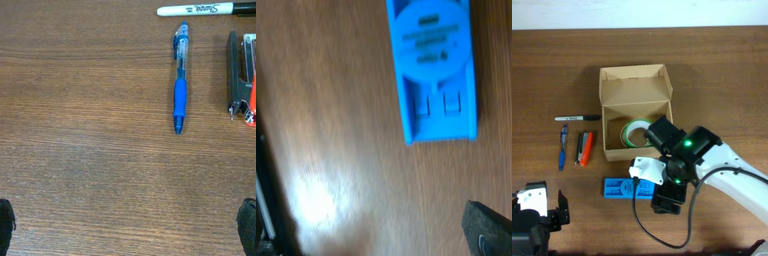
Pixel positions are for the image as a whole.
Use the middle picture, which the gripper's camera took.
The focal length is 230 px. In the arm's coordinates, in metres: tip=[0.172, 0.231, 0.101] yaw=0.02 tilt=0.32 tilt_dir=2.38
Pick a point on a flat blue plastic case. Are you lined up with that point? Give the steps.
Flat blue plastic case: at (434, 67)
Where the gripper would land: (395, 141)
Error right in the image ≈ 0.028 m
Error up in the image ≈ 0.061 m
Image right, in the arm's axes = (cos(yaw), sin(yaw)) = (cos(0.02), sin(0.02)) = (1.000, 0.020)
Image up, in the arm's axes = (-sin(yaw), cos(yaw)) = (-0.020, 1.000)
Move = error right × image right + error up × image up = 0.028 × (1.000, 0.020) + 0.061 × (-0.020, 1.000) = (0.027, 0.062) m
New position = tip + move = (0.172, 0.231) + (0.027, 0.062) = (0.199, 0.293) m
Length of the move = √(0.027² + 0.062²) = 0.068 m
Lined up (within 0.02 m)? 0.068 ≥ 0.02, so no
